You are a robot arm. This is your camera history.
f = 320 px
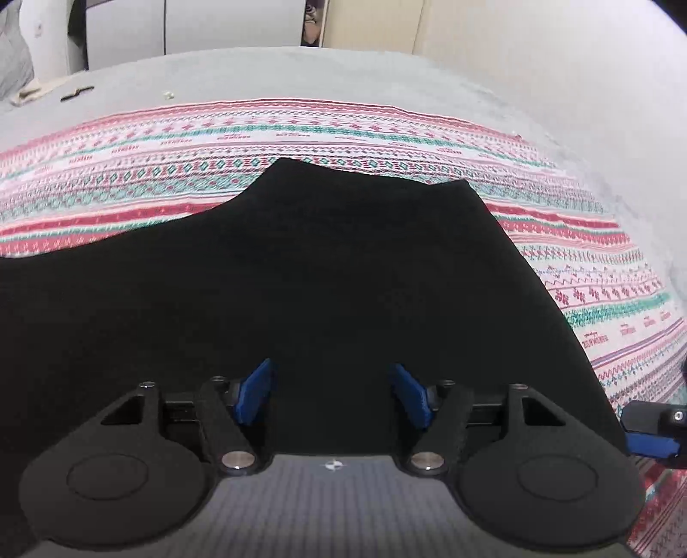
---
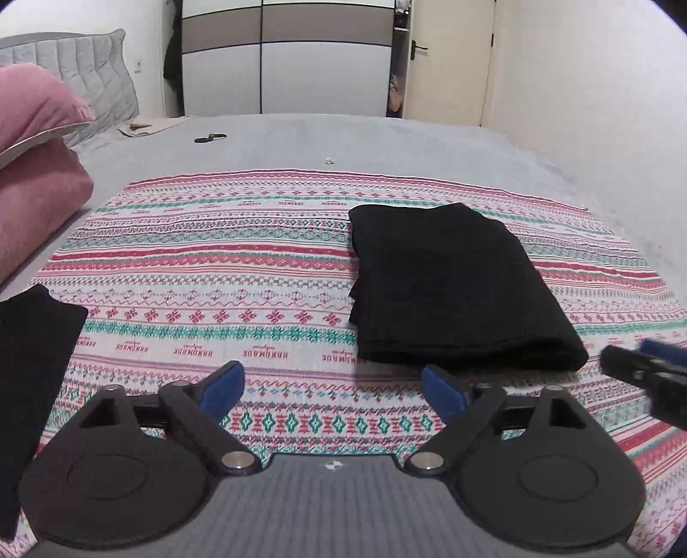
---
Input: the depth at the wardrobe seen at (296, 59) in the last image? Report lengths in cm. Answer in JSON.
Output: {"value_cm": 156.0}
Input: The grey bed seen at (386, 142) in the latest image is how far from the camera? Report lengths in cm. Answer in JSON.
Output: {"value_cm": 84.8}
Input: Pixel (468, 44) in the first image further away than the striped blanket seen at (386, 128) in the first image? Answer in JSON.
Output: {"value": true}
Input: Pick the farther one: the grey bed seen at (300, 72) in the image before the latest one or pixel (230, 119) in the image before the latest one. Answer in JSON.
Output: {"value": "grey bed seen at (300, 72) in the image before the latest one"}
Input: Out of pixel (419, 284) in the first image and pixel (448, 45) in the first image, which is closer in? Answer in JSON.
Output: {"value": "pixel (419, 284) in the first image"}
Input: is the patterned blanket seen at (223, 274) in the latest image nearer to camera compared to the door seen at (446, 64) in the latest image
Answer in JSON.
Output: {"value": true}
